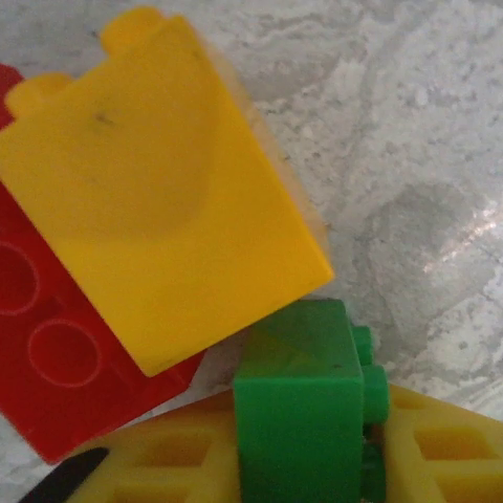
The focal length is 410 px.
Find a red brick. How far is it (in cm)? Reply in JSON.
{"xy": [19, 346], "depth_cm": 7.2}
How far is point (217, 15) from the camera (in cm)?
7.6
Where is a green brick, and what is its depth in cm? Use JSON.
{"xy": [296, 397], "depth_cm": 6.2}
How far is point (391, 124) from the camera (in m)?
0.081
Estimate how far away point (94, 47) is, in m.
0.078
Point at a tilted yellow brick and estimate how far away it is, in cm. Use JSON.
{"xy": [166, 200], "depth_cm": 5.3}
